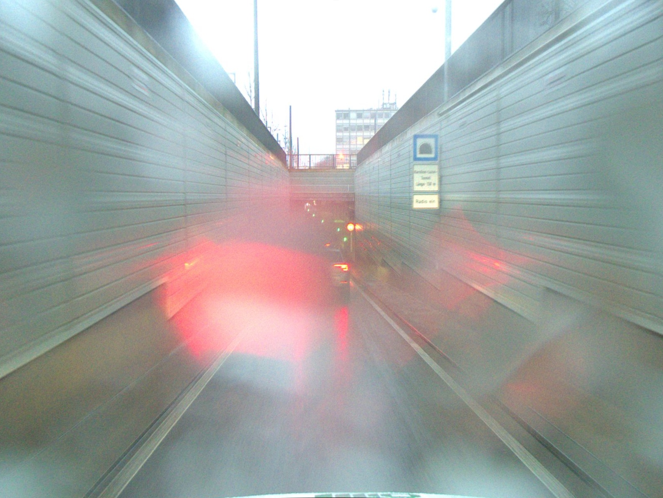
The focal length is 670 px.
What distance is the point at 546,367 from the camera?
8.26 metres

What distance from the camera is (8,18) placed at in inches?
168

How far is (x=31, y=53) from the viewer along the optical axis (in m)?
4.54

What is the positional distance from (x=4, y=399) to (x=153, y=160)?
429cm

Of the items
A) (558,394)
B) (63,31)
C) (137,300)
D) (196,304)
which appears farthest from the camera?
(196,304)

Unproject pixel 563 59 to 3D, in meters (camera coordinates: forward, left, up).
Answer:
(7.66, -2.66, 2.07)

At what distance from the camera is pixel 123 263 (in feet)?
22.4

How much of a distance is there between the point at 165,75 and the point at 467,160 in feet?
20.5

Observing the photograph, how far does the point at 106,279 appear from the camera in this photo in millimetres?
6166

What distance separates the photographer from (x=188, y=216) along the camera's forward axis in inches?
403

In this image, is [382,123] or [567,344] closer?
[567,344]

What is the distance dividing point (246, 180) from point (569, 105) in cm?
1232

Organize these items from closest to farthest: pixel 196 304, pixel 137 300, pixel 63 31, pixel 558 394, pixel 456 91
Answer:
pixel 63 31 → pixel 558 394 → pixel 137 300 → pixel 196 304 → pixel 456 91

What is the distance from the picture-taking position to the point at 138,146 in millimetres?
7233

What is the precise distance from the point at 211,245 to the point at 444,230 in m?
5.39

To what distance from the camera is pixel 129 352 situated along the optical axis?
701 centimetres

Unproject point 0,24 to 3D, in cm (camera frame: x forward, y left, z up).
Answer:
(412, 204, 132)

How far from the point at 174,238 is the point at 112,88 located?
10.2 ft

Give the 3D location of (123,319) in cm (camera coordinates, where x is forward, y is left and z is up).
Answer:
(691, 215, -69)

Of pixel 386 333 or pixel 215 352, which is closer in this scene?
pixel 215 352

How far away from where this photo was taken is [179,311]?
943 cm

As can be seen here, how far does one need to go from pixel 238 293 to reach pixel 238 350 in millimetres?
7191

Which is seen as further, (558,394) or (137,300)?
(137,300)
